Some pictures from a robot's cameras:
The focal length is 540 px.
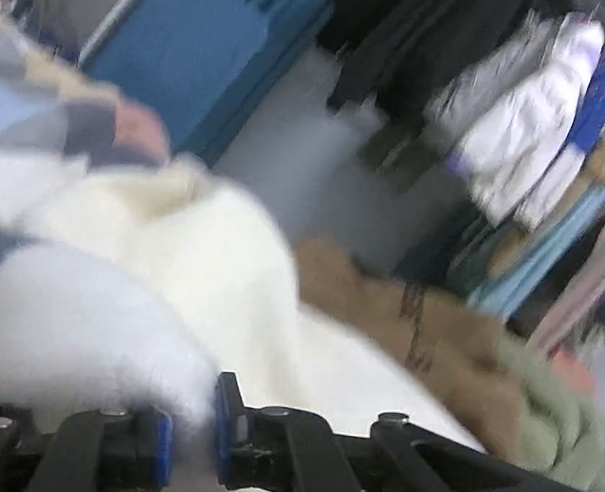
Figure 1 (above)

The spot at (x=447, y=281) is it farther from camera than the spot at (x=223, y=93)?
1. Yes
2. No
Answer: 1
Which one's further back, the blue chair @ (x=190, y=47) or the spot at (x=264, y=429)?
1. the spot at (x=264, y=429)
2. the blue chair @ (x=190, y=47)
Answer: 2
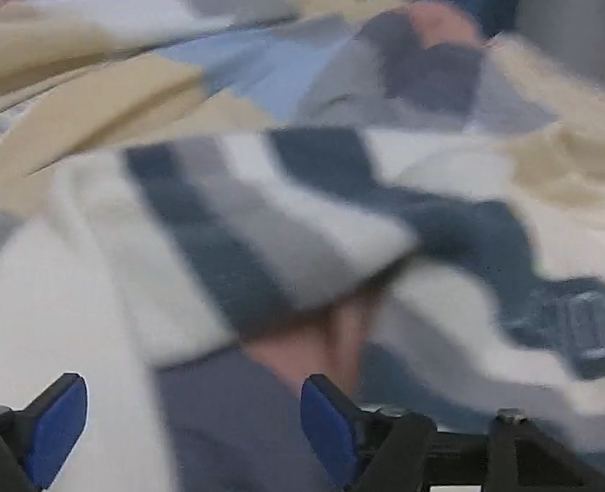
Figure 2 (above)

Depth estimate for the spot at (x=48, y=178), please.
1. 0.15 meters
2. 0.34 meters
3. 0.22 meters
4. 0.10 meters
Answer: 2
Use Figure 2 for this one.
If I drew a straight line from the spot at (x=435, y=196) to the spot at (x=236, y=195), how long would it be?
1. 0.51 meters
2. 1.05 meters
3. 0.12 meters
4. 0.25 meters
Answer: 3
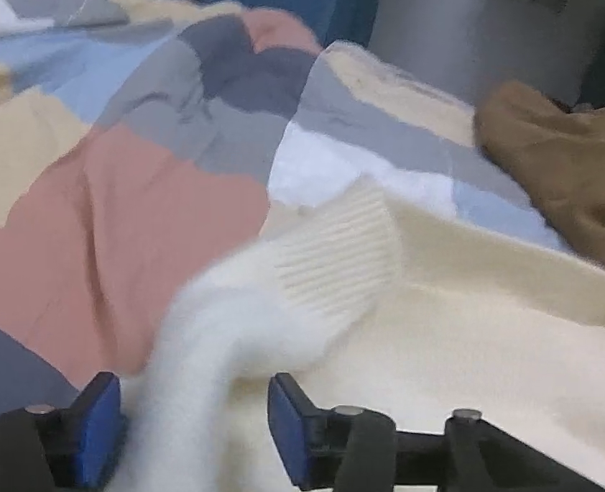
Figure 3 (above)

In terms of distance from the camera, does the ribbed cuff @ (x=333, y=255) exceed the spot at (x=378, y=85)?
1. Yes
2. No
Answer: 2
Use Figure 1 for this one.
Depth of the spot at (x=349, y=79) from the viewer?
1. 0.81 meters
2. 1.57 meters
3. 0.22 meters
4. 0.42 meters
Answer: 2
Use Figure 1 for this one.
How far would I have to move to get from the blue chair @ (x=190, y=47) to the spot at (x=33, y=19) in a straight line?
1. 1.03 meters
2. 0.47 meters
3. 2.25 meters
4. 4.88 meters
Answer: 2
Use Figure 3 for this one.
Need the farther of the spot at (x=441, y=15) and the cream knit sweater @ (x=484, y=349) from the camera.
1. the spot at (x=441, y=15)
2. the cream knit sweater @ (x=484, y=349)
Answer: 1
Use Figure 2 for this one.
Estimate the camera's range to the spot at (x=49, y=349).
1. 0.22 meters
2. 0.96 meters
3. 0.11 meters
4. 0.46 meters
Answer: 1
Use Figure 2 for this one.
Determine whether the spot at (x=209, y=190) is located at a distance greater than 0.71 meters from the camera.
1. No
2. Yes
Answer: 1
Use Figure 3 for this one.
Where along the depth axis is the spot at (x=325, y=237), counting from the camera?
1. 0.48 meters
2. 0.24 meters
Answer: 2
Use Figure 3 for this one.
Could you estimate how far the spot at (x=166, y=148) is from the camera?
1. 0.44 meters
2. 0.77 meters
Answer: 1
